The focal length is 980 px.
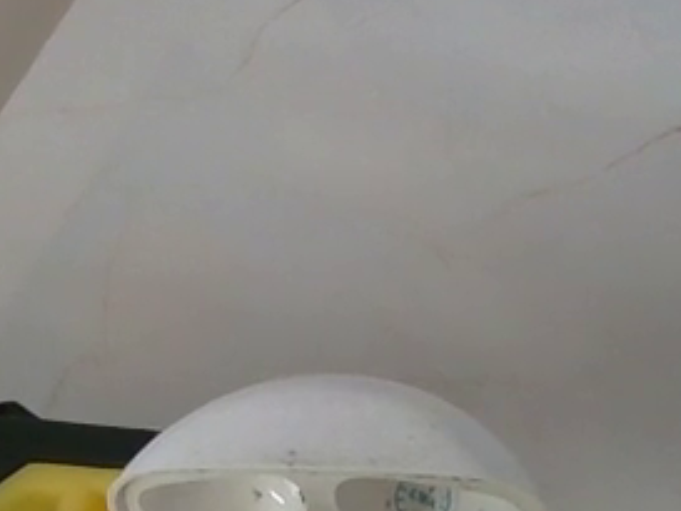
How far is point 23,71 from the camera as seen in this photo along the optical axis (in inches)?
26.37

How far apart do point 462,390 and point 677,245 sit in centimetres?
8.0

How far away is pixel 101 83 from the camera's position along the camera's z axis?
1.776 feet

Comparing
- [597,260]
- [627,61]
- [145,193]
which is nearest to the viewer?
[597,260]

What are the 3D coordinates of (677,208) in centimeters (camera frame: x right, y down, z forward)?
(10.6, -1.4, 31.8)

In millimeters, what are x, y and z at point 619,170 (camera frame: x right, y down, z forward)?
(93, -28, 336)

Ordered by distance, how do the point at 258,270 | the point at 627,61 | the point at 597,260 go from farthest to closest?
the point at 258,270 → the point at 627,61 → the point at 597,260

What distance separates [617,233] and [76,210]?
0.922ft

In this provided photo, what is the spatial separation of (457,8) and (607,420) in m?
0.198

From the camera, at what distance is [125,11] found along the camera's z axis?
0.564 meters

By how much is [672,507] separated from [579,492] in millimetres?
27

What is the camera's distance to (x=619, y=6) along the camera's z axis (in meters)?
0.373

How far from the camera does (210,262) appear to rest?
42.1cm

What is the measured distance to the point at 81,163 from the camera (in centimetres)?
51.5

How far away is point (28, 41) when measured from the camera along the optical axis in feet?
2.191

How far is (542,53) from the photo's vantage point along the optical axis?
0.381m

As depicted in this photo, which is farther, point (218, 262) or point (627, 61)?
point (218, 262)

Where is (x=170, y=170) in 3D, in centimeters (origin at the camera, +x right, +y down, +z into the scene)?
(-8.1, -4.0, 46.9)

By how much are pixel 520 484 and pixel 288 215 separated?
0.318 meters

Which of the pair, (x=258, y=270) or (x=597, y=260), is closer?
(x=597, y=260)

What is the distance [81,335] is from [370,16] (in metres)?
0.194

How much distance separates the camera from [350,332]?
1.185 feet
